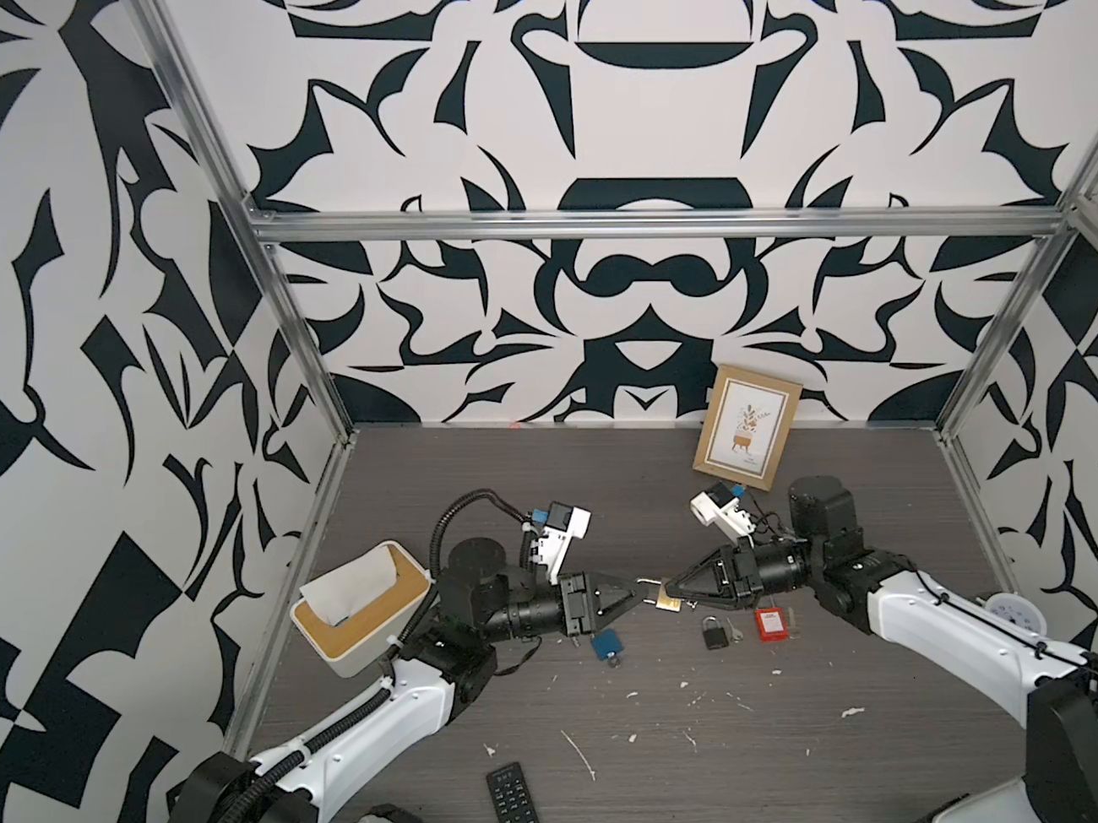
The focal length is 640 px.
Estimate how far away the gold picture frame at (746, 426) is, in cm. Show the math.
Actual size ≈ 15.1 cm
Edges: (703, 415), (789, 438)
Size in pixels = sqrt((789 - 703)^2 + (438 - 415)^2) = 89 px
Depth = focal length * actual size / size in pixels = 640 * 15.1 / 89 = 108.6 cm
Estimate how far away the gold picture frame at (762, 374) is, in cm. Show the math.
Actual size ≈ 14.8 cm
Edges: (719, 363), (804, 385)
Size in pixels = sqrt((804 - 719)^2 + (385 - 363)^2) = 88 px
Depth = focal length * actual size / size in pixels = 640 * 14.8 / 88 = 107.6 cm
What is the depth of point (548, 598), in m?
0.686
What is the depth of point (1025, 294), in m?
1.035
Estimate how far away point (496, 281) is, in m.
1.048
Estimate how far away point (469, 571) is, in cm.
61.6
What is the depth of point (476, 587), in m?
0.609
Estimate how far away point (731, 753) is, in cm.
85.8
